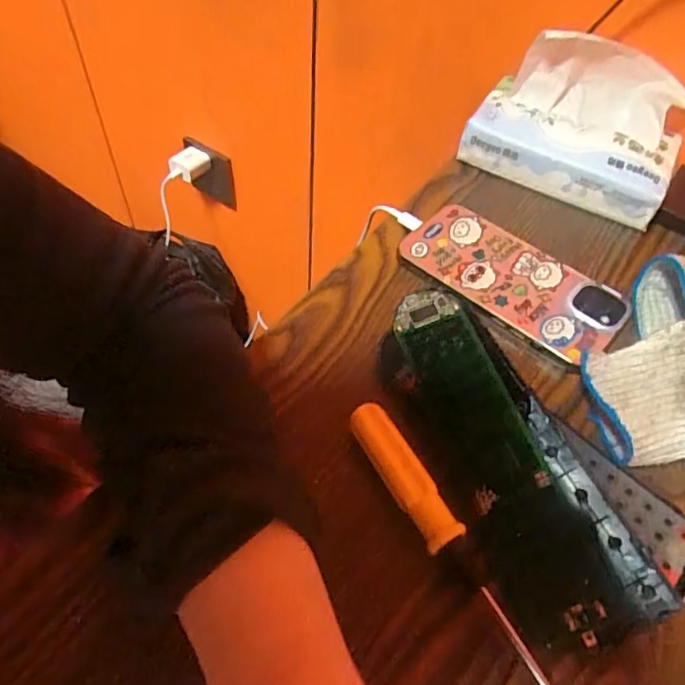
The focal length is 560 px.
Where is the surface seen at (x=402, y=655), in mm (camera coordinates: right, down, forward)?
(26, 138, 242)

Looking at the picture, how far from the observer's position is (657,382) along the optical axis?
27.7 cm

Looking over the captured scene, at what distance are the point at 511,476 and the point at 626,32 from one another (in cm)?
33.0

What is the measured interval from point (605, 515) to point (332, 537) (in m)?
0.13

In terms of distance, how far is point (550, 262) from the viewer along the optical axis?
36.7 cm

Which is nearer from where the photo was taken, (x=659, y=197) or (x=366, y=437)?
(x=366, y=437)

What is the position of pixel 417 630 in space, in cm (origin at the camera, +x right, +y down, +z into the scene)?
(3.3, 12.9, 24.7)

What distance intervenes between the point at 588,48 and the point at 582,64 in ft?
0.04

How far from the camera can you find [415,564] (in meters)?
0.26

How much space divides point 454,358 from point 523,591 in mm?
117

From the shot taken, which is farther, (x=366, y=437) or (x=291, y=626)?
(x=366, y=437)

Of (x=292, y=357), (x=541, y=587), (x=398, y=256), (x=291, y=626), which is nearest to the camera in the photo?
(x=291, y=626)

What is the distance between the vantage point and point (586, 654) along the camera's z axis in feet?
0.78

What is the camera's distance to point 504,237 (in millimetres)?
378

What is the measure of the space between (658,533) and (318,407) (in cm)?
18.2

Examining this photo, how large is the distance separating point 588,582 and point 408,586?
0.264 ft

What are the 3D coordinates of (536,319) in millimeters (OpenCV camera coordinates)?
(119, -14, 340)

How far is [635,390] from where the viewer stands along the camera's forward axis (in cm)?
27.7

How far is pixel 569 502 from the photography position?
0.26m

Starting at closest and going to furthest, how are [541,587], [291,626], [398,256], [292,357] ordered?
[291,626] < [541,587] < [292,357] < [398,256]

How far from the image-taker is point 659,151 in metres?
0.39

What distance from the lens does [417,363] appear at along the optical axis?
30.5 centimetres

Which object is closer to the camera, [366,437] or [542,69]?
[366,437]
